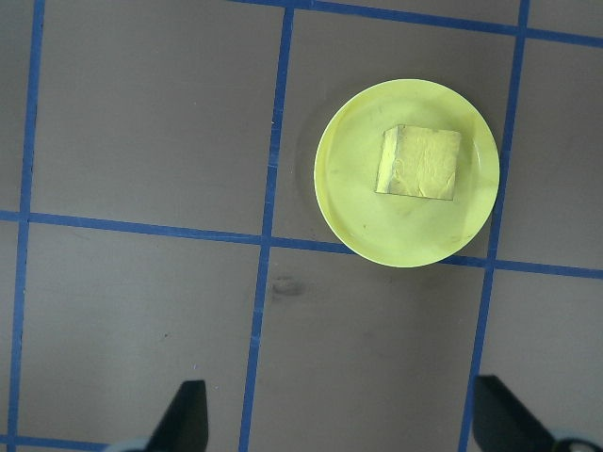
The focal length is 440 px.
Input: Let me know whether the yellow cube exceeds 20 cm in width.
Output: No
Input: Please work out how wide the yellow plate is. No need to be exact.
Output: Approximately 19 cm
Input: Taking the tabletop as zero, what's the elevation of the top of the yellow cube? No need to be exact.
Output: Approximately 6 cm
